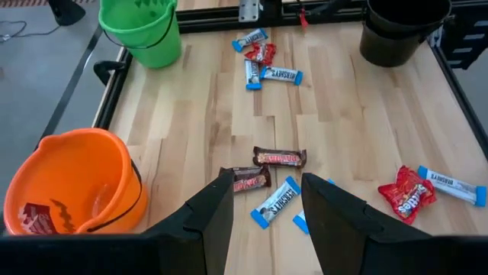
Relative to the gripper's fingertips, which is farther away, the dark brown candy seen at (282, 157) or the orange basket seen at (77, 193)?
The orange basket.
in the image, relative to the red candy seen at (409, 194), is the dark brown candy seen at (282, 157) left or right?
Left.
